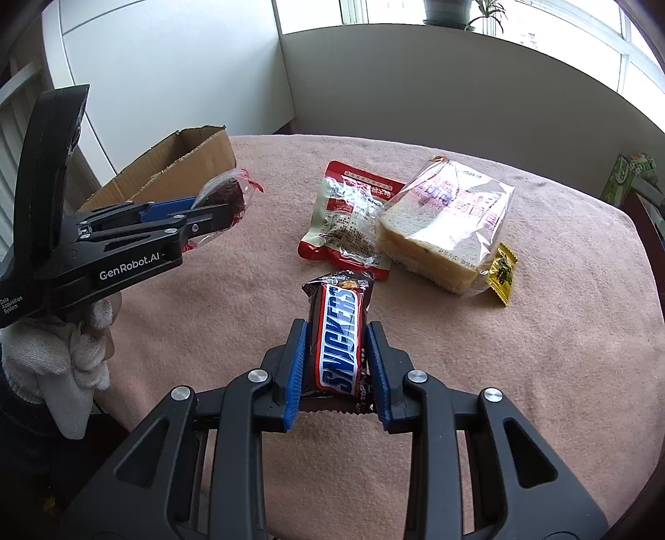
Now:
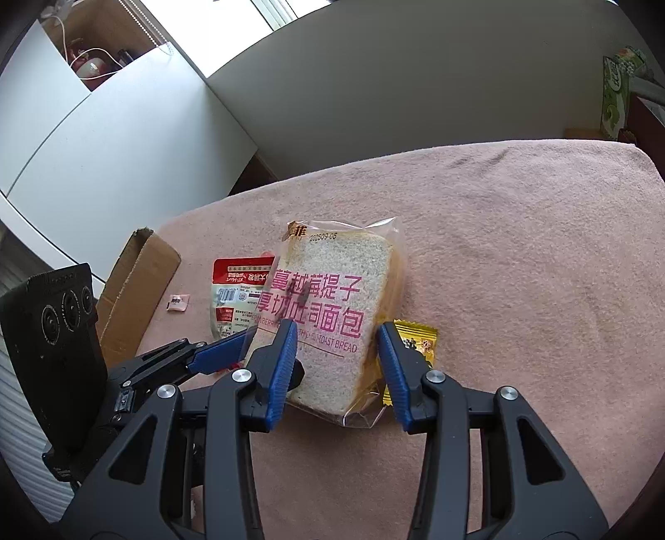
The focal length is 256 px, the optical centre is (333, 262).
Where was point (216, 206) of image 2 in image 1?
[285, 137]
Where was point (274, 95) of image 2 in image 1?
[337, 76]
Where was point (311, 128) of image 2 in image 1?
[355, 119]
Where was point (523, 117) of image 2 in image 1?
hidden
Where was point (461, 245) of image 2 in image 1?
[523, 220]
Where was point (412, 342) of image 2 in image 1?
[509, 259]
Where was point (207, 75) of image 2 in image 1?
[284, 32]
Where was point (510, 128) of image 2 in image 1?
hidden
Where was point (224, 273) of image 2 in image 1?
[340, 174]
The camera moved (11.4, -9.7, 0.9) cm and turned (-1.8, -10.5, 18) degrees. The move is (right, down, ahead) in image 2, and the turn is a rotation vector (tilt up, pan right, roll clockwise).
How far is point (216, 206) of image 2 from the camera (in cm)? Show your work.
Match in image 1: (285, 137)
Lens distortion: too large to triangulate
Depth ≈ 35.9 cm
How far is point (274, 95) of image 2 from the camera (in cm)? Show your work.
Match in image 1: (337, 76)
Lens distortion: too large to triangulate
Depth ≈ 59.5 cm
